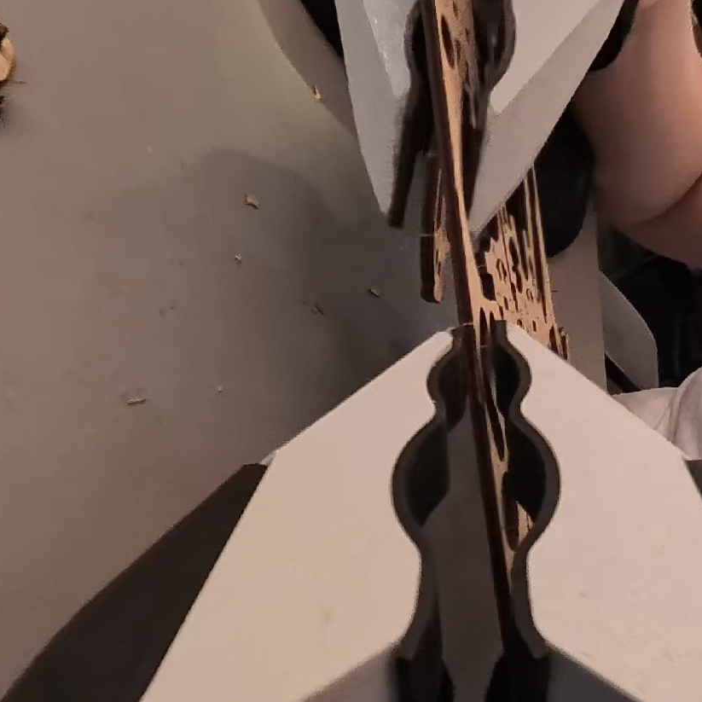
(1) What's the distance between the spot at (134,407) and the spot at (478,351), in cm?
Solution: About 8.9 centimetres apart.
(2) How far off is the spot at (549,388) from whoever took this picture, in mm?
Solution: It's about 107 millimetres away.
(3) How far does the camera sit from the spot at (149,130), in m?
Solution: Around 0.214 metres.
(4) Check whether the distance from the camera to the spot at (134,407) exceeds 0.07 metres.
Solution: Yes
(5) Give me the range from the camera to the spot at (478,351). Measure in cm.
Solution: 13.4 centimetres or so.
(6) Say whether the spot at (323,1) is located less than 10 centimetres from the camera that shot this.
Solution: No
